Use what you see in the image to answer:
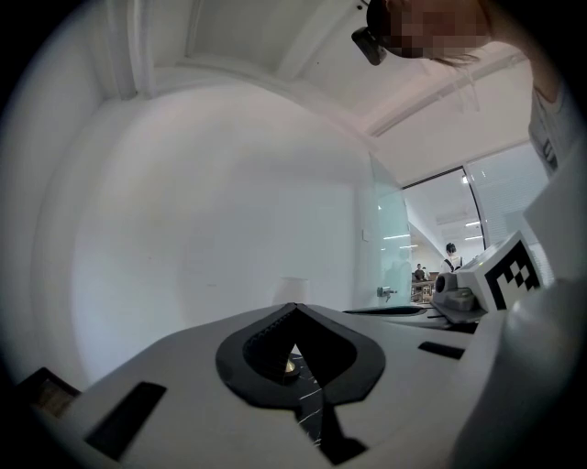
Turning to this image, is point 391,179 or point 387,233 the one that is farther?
point 391,179

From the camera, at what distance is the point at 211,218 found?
22.28 inches

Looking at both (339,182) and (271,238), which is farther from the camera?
(339,182)

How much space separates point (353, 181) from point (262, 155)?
78.6cm

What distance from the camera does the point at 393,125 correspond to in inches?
60.29

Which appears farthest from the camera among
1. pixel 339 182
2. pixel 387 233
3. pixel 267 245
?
pixel 387 233

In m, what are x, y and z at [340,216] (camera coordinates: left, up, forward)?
(-0.338, 0.133, 0.941)

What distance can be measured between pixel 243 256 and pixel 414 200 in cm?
319.2

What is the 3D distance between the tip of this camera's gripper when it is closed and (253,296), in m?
0.57

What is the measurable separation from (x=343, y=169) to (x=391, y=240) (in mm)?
800

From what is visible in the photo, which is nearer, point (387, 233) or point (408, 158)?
point (387, 233)

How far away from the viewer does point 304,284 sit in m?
0.46

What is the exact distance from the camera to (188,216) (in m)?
0.52

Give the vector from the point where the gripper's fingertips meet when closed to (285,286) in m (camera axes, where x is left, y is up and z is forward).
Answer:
(0.032, -0.117, 0.336)

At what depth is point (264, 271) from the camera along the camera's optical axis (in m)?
0.64

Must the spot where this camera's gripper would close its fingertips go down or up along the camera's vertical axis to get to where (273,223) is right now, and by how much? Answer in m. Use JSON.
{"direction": "up", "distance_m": 0.117}

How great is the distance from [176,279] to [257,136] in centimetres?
87.9

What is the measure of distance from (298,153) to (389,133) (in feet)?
6.86

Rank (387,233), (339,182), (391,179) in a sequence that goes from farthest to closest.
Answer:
(391,179) → (387,233) → (339,182)

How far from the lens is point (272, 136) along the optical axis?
2.584 feet

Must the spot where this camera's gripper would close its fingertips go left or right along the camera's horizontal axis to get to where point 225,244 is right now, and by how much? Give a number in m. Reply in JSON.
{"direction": "left", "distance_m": 0.309}

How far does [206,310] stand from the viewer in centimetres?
49.4

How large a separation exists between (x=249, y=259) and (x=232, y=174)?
0.44 m

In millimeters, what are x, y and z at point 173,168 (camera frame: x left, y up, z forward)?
(570, 324, 503)

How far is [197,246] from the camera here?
523mm

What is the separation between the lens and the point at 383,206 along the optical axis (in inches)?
46.07

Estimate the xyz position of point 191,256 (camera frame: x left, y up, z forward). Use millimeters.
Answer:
(428, -91, 504)
